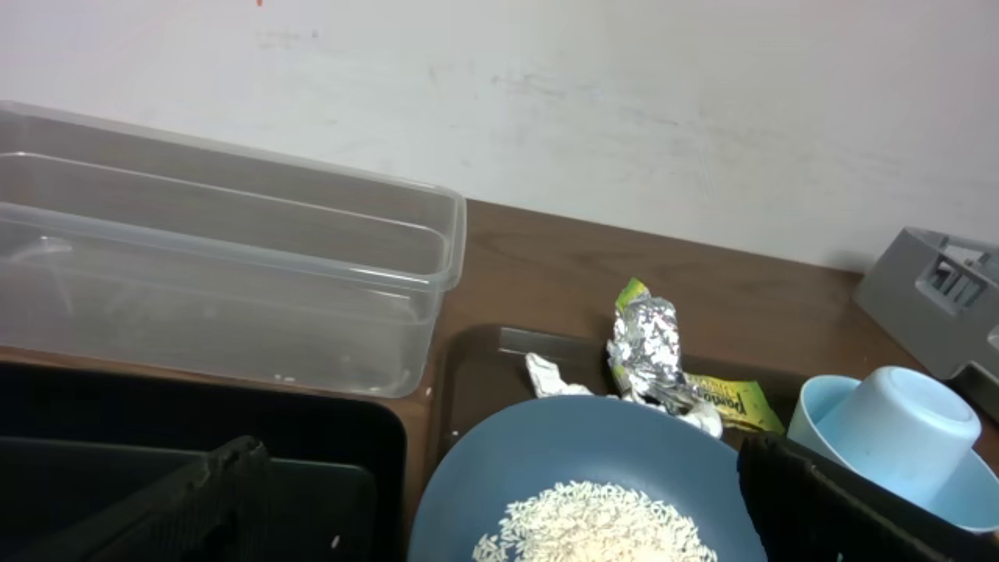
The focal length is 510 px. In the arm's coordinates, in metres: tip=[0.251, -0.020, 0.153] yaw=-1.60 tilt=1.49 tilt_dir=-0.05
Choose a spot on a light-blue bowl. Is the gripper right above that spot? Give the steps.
Light-blue bowl: pixel (965, 501)
Going straight down, the gripper lands: below the picture
Offset right in the picture ≈ 0.319 m
Offset up in the picture ≈ 0.130 m
Picture right, in the arm's axes = (cos(yaw), sin(yaw)) = (cos(-1.60), sin(-1.60)) = (-0.029, -1.000)
Picture up, in the arm's axes = (-sin(yaw), cos(yaw)) = (1.000, -0.029)
Move = offset right × picture right + offset up × picture up = 0.319 × (-0.029, -1.000) + 0.130 × (1.000, -0.029) = (0.121, -0.323) m
Goal = tip + move = (0.251, -0.020) + (0.121, -0.323) = (0.372, -0.343) m
Distance to move = √(0.121² + (-0.323)²) = 0.345 m
Lined up (within 0.02 m)? 0.345 ≥ 0.02, so no
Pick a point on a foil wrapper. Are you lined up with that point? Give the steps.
Foil wrapper: pixel (643, 348)
Going straight down, the gripper lands: below the picture
Offset right in the picture ≈ 0.134 m
Offset up in the picture ≈ 0.224 m
Picture right, in the arm's axes = (cos(yaw), sin(yaw)) = (cos(-1.60), sin(-1.60)) = (-0.029, -1.000)
Picture up, in the arm's axes = (-sin(yaw), cos(yaw)) = (1.000, -0.029)
Move = offset right × picture right + offset up × picture up = 0.134 × (-0.029, -1.000) + 0.224 × (1.000, -0.029) = (0.220, -0.140) m
Goal = tip + move = (0.251, -0.020) + (0.220, -0.140) = (0.471, -0.160) m
Distance to move = √(0.220² + (-0.140)²) = 0.261 m
Lined up (within 0.02 m)? 0.261 ≥ 0.02, so no
